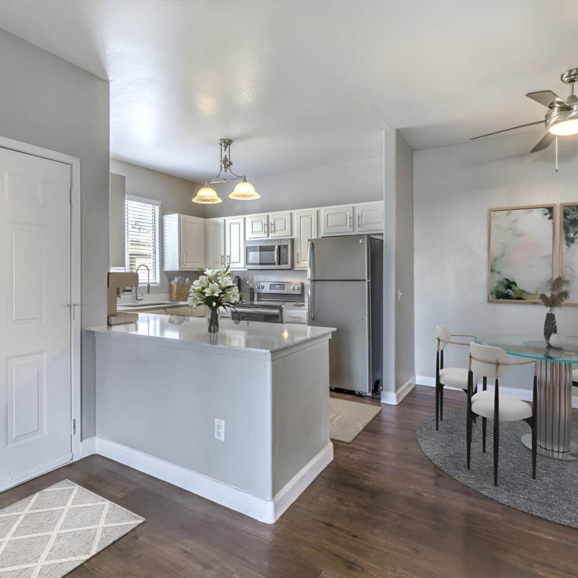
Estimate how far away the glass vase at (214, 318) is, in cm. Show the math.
Endpoints: (213, 306), (213, 333)
Physical size ≈ 18.5 cm
Size in the image = 333 − 306 = 27 px
Focal length ≈ 370 px
Depth = focal length × physical size ÷ size in the image = 370 × 18.5 ÷ 27 = 253.5 cm
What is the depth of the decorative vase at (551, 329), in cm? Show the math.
Endpoints: (549, 310), (549, 344)
Physical size ≈ 25.4 cm
Size in the image = 344 − 310 = 34 px
Depth = focal length × physical size ÷ size in the image = 370 × 25.4 ÷ 34 = 276.4 cm
